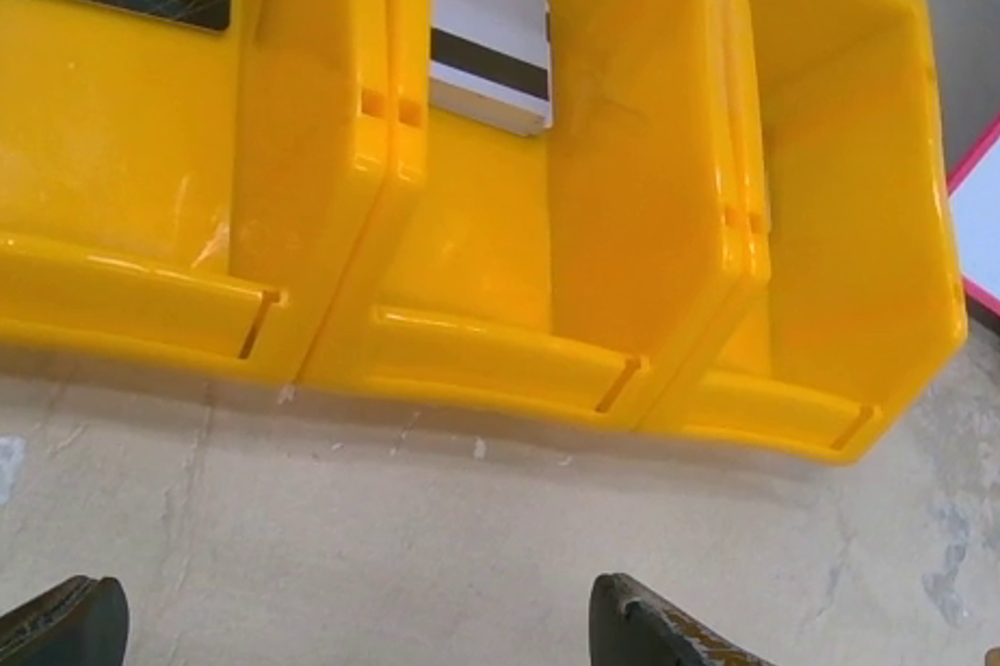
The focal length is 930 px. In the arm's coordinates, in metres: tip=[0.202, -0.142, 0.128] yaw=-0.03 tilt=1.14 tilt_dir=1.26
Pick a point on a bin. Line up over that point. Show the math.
Bin: at (57, 284)
Where the gripper would land: (141, 622)
Offset right in the picture ≈ -0.036 m
Offset up in the picture ≈ 0.073 m
Picture right, in the arm's axes = (cos(yaw), sin(yaw)) = (cos(-0.03), sin(-0.03)) = (1.000, -0.030)
Picture up, in the arm's axes = (-sin(yaw), cos(yaw)) = (0.030, 1.000)
Move = offset right · picture right + offset up · picture up = -0.036 · (1.000, -0.030) + 0.073 · (0.030, 1.000) = (-0.034, 0.074) m
Target = tip + move = (0.202, -0.142) + (-0.034, 0.074) = (0.168, -0.068) m
Length of the move = √((-0.034)² + 0.074²) = 0.081 m
Already lined up (within 0.02 m)? 0.081 ≥ 0.02, so no
